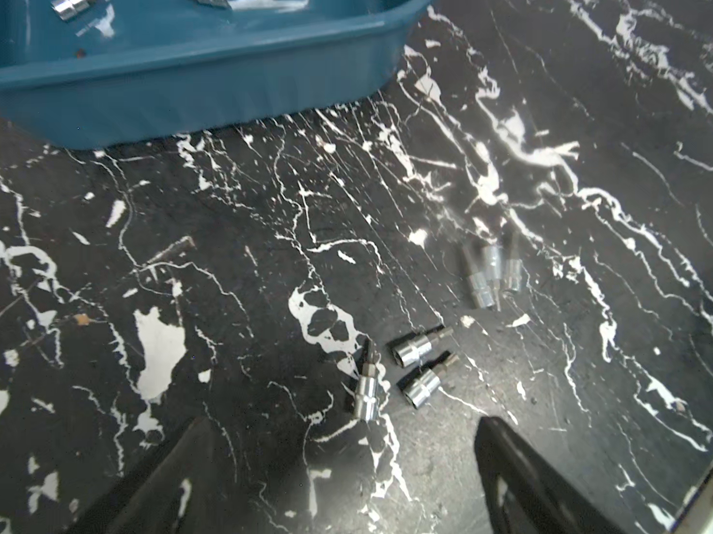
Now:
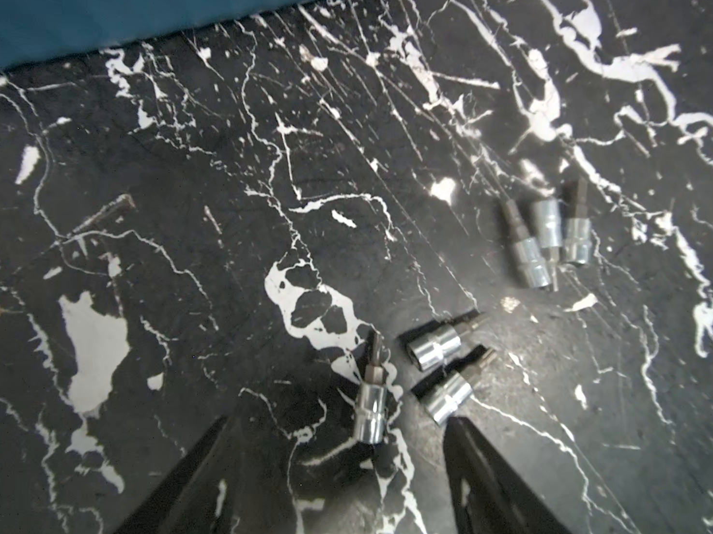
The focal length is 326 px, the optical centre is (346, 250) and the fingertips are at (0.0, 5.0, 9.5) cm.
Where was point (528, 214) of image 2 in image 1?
[478, 255]
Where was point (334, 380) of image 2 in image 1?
[339, 376]
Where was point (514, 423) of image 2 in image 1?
[473, 410]
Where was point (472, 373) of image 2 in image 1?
[440, 370]
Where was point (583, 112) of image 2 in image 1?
[515, 185]
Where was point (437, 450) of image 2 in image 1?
[417, 431]
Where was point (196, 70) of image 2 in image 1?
[242, 150]
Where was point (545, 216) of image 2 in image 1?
[490, 258]
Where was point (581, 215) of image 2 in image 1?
[514, 257]
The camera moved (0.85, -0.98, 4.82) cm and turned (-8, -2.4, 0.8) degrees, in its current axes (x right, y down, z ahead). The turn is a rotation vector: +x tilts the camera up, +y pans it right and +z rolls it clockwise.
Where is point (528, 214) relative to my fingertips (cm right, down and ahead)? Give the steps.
Same point in image 1: (478, 255)
Lens distortion: small
With the camera's turn undone = (478, 255) rotated by (8, 2.4, -0.8) degrees = (495, 207)
Shift in x = 495 - 528 = -33 px
Pixels from centre = 495 - 346 = 149 px
Depth = (focal length × move right - pixels from centre × move ahead) / shift = (326 × 0.85 - 149 × 4.82) / (-33) = (277.1 - 718.18) / (-33) = -441.08 / (-33) = 13.4 cm
Right of the camera = (x - centre x) × depth / focal length = (528 - 346) × 13.4 / 326 = 7.5 cm
Down from the camera = (y - centre y) × depth / focal length = (214 - 250) × 13.4 / 326 = -1.5 cm
From the fingertips = (right, down, depth) - fingertips = (7.5, -1.5, 13.4) - (0.0, 5.0, 9.5) = (7.5, -6.5, 3.9) cm
Would closing now pinch that exact spot? no
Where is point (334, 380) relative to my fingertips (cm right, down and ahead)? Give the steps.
Same point in image 1: (339, 376)
Lens distortion: small
With the camera's turn undone = (339, 376) rotated by (8, 2.4, -0.8) degrees = (354, 326)
Shift in y = 326 - 380 = -54 px
Pixels from centre = 326 - 250 = 76 px
Depth = (focal length × move down - pixels from centre × move ahead) / shift = (326 × (-0.98) - 76 × 4.82) / (-54) = (-319.48 - 366.32) / (-54) = -685.8 / (-54) = 12.7 cm
Right of the camera ≈ -0.5 cm
Down from the camera ≈ 4.8 cm
From the fingertips = (right, down, depth) - fingertips = (-0.5, 4.8, 12.7) - (0.0, 5.0, 9.5) = (-0.5, -0.2, 3.2) cm
Would closing now pinch that exact spot? no
